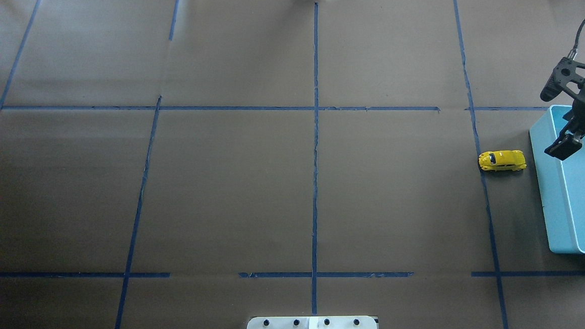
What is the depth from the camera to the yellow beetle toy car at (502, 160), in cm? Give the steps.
Opposite edges: (478, 160), (525, 160)
True span ~ 10.6 cm
Apparent span = 525 - 478 = 47 px
Focal length ~ 350 px
Distance from the camera = focal length * true span / apparent span = 350 * 10.6 / 47 = 78.9 cm
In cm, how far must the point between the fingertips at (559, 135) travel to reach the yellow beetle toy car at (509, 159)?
11.3
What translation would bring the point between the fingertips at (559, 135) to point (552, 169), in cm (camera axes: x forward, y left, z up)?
4.3, -1.4, -7.3
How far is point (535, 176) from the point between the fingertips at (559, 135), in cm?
13.9
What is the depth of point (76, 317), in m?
0.719
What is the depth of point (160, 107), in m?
0.896
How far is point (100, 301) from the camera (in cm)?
73.3
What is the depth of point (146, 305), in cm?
73.4
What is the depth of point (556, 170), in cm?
75.2
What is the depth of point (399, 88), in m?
0.926
